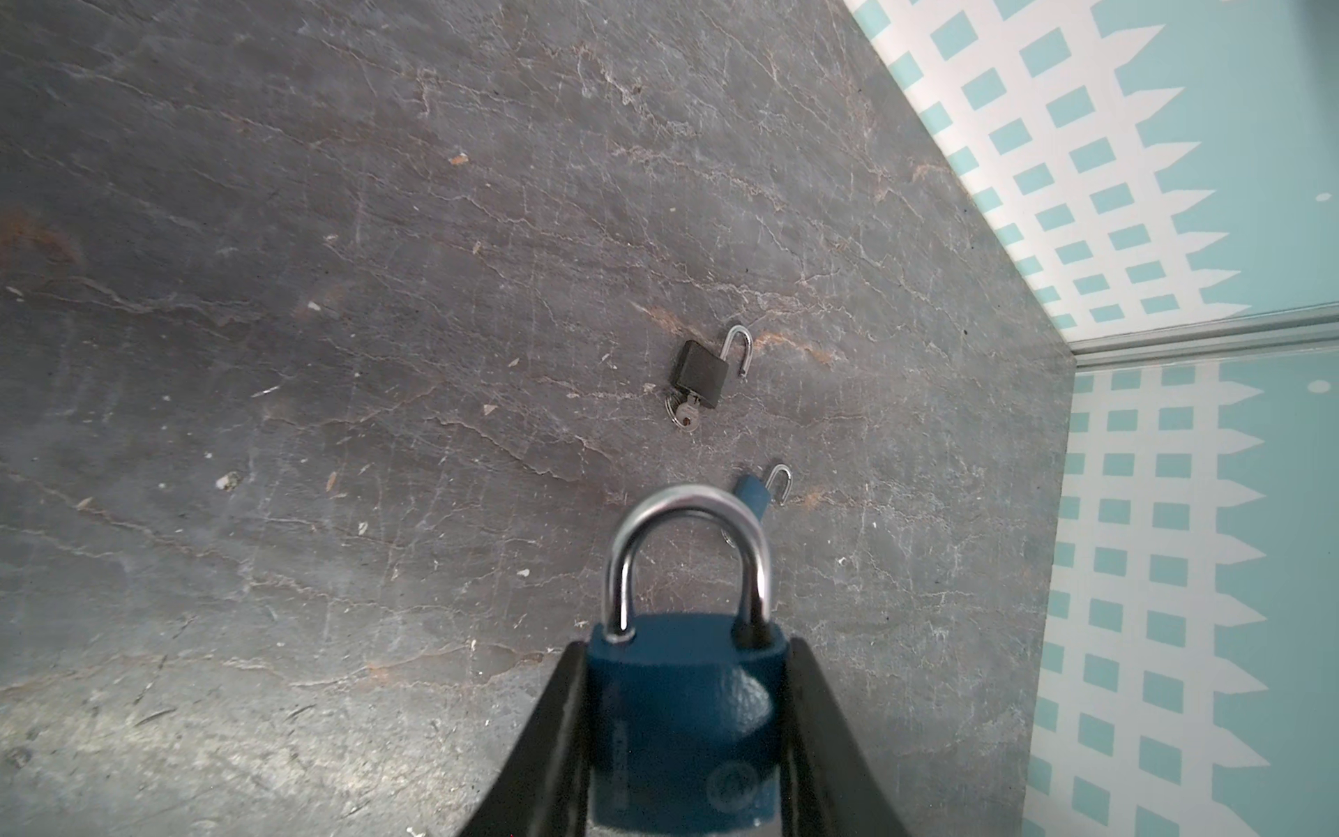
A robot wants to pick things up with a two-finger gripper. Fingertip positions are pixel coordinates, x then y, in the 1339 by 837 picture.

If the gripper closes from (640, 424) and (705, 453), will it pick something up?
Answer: No

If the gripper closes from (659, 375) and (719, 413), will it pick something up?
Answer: Yes

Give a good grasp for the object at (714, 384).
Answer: [[657, 368], [724, 409]]

